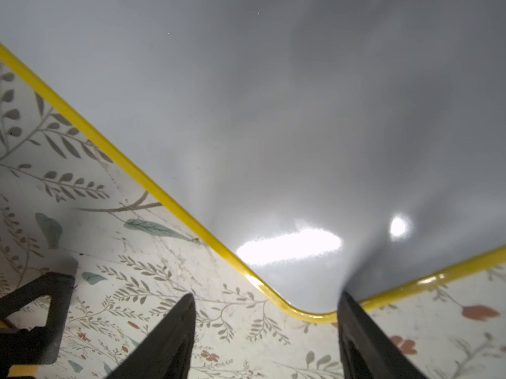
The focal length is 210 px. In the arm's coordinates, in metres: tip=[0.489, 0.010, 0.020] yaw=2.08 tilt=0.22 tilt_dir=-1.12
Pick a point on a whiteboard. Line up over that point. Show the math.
Whiteboard: pixel (271, 114)
Spot straight below the gripper: (275, 285)
Gap right in the picture: about -0.002 m
Gap up in the picture: about 0.077 m
Picture right, in the arm's axes = (cos(yaw), sin(yaw)) = (cos(2.08), sin(2.08)) = (-0.487, 0.873)
Picture up, in the arm's axes = (-sin(yaw), cos(yaw)) = (-0.873, -0.487)
Move = gap right * picture right + gap up * picture up = -0.002 * (-0.487, 0.873) + 0.077 * (-0.873, -0.487) = (-0.066, -0.039) m
New position = tip + move = (0.489, 0.010) + (-0.066, -0.039) = (0.423, -0.029) m
Length of the move = sqrt((-0.066)^2 + (-0.039)^2) = 0.077 m
Lined up before moving (within 0.02 m)? 0.077 >= 0.02, so no
